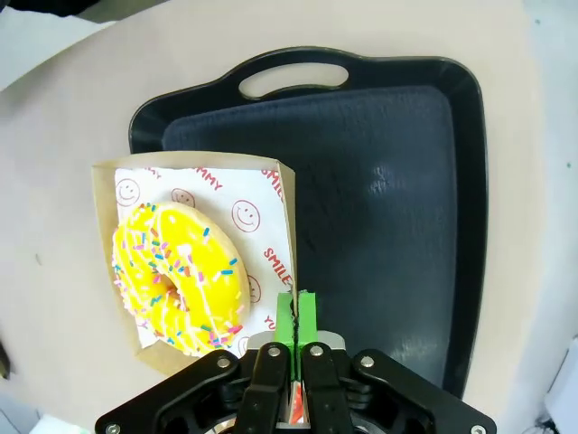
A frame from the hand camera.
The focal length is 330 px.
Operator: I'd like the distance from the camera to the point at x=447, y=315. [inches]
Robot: Estimated at 11.0 inches.
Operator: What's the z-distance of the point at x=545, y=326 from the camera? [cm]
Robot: Around 27.2 centimetres.
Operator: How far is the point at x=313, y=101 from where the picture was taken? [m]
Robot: Roughly 0.246 metres.
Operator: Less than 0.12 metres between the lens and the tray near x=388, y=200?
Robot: No
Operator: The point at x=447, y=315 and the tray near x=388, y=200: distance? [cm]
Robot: Straight line: 12.8 centimetres.
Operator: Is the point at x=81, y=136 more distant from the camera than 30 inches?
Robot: No
